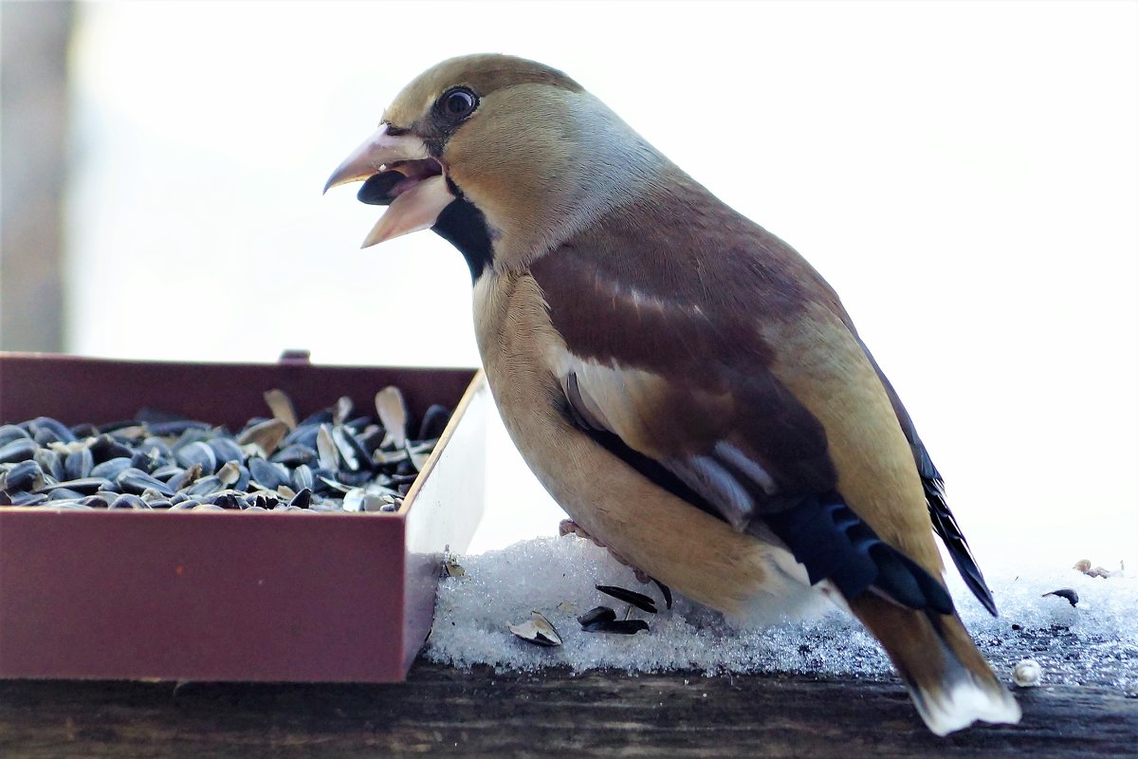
(1) What's the minimum gripper opening that fits around the bird?
Solution: The span of the bird from edge to edge is 59 millimetres.
